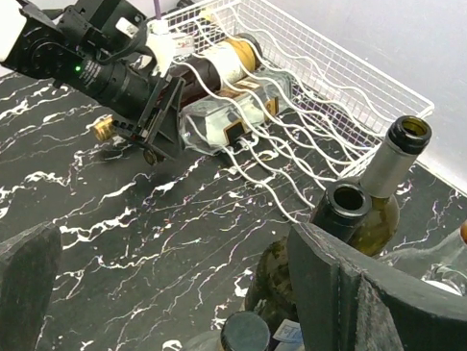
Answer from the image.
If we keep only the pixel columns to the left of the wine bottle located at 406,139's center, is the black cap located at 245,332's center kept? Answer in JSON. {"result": "yes"}
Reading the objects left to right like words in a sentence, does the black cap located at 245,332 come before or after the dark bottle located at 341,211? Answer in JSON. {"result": "before"}
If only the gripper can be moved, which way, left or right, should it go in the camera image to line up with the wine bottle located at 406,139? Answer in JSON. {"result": "right"}
